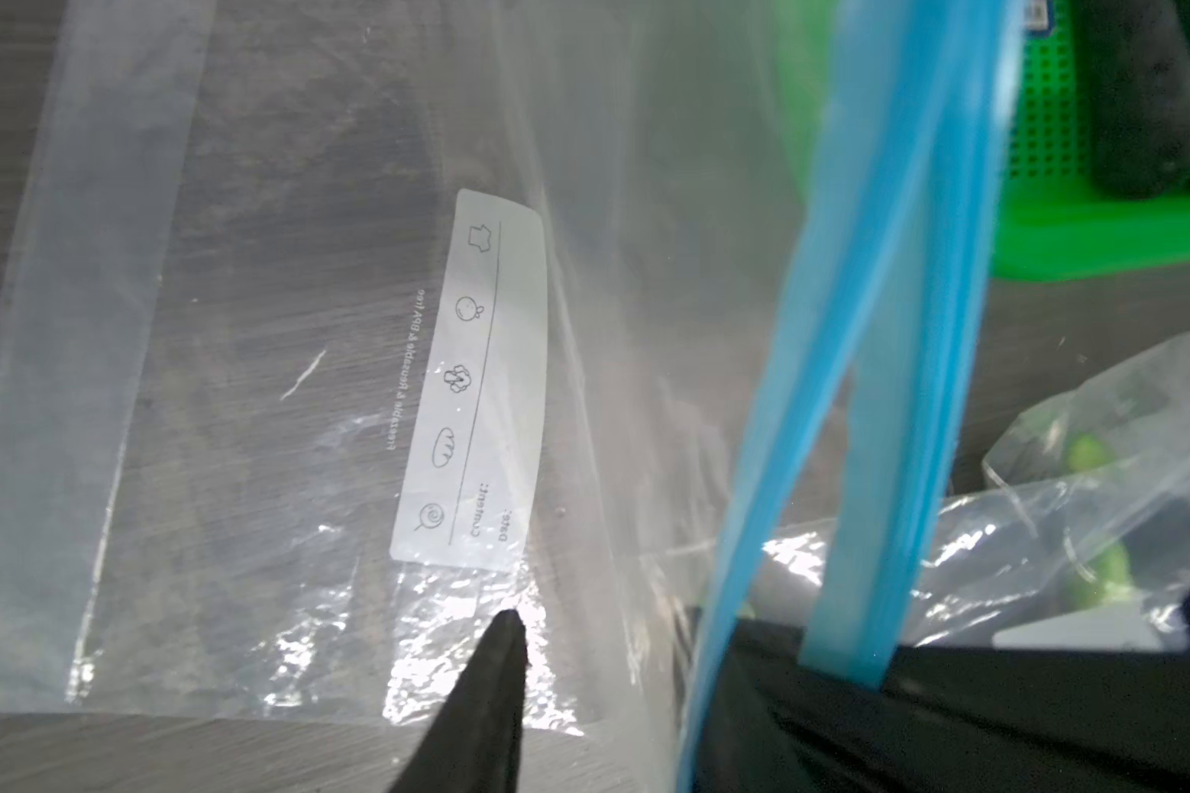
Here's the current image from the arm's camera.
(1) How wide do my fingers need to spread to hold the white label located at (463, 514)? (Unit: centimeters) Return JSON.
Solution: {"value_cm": 5}
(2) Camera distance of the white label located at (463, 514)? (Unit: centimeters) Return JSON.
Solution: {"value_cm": 20}
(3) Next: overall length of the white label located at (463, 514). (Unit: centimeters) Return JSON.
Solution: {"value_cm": 14}
